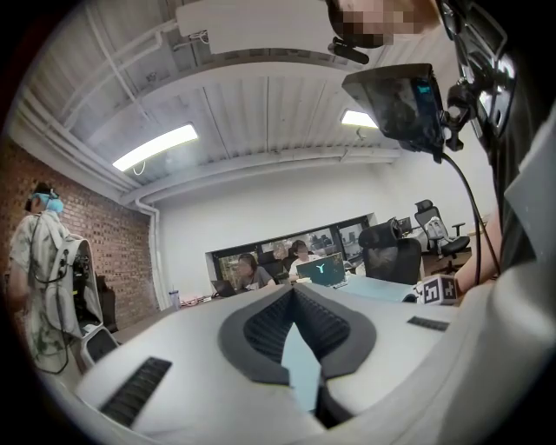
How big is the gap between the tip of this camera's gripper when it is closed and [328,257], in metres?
0.90

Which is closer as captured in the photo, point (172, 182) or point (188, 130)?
point (188, 130)

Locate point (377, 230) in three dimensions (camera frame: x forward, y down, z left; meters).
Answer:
(0.718, 0.068, -0.601)

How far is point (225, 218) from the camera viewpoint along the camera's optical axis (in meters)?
2.18

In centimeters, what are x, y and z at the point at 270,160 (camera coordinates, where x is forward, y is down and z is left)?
(173.8, -83.8, 15.9)

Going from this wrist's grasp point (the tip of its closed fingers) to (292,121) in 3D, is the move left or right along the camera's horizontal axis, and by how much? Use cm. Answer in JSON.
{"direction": "right", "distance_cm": 14.6}

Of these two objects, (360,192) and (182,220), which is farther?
(360,192)

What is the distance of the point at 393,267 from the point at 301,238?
184.4 centimetres

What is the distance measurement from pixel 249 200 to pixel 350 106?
2283 mm

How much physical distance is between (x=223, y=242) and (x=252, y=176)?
1.31m

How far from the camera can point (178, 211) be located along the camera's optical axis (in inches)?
82.13

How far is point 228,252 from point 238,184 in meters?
1.28

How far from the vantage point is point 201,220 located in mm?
2114

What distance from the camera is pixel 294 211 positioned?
234.7 centimetres

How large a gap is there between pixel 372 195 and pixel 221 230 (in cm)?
314.4

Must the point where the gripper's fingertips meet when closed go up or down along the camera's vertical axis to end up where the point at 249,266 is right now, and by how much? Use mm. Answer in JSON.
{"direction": "down", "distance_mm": 520}

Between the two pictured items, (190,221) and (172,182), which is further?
(190,221)

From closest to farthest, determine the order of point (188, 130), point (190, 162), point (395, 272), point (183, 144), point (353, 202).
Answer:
point (395, 272), point (188, 130), point (183, 144), point (190, 162), point (353, 202)

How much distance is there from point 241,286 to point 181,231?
1.50 metres

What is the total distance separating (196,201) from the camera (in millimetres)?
2177

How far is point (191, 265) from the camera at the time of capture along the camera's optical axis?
1.90 metres

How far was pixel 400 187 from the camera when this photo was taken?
2.21 meters

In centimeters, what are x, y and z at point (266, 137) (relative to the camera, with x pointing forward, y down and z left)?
(190.1, -132.7, 25.3)

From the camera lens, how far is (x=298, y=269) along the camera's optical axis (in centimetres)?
90.6

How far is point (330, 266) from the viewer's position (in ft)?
2.98

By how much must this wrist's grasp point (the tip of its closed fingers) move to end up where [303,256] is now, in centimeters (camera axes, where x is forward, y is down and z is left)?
(162.9, 45.1, -28.8)

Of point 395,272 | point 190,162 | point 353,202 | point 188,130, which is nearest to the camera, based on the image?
point 395,272
